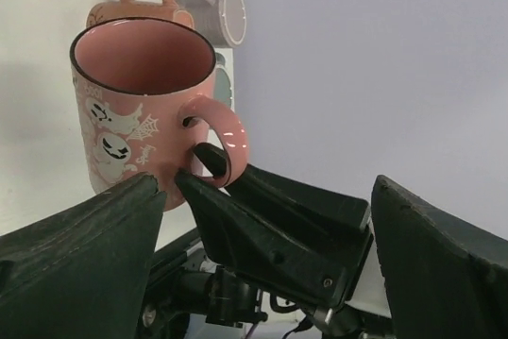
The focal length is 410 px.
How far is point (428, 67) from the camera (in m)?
0.805
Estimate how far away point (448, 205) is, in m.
0.822
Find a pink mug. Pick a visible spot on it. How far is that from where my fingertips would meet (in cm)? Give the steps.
Where the fingertips would meet: at (264, 180), depth ≈ 14.9 cm
Pink mug: at (143, 59), depth ≈ 27.6 cm
Forward = object depth - fingertip depth = 27.6 - 14.9 = 12.7 cm
Right of the fingertips ≈ -8.6 cm
Down from the fingertips ≈ -6.8 cm
Total distance = √(forward² + right² + down²) = √(12.7² + (-8.6)² + (-6.8)²) = 16.8 cm
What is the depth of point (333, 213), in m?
0.268
